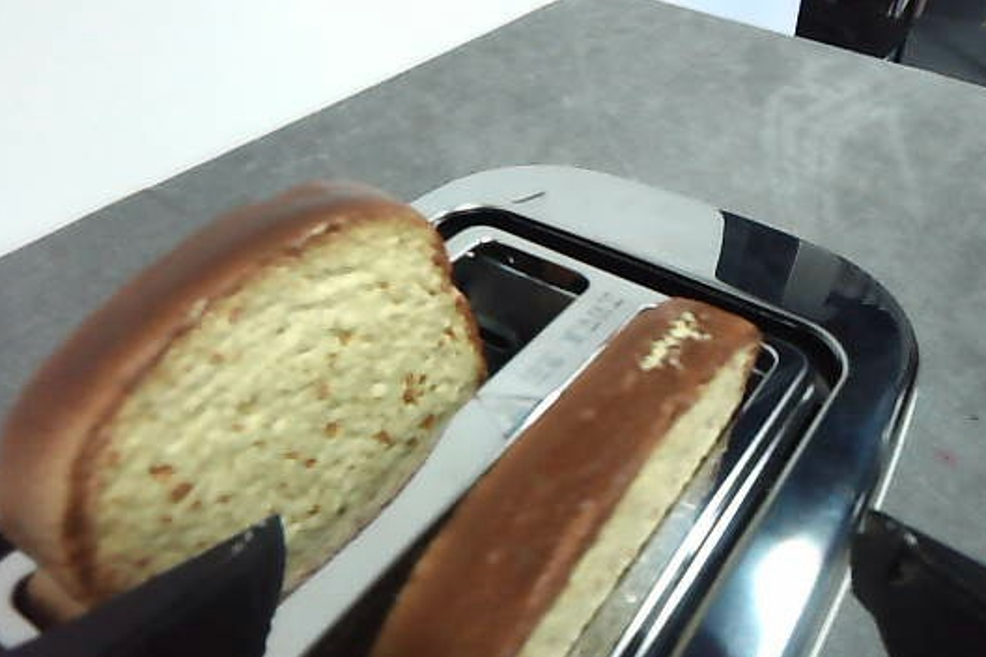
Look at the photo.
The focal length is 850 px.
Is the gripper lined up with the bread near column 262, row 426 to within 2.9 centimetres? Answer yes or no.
No.
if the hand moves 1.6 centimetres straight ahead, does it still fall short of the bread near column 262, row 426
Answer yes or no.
Yes.
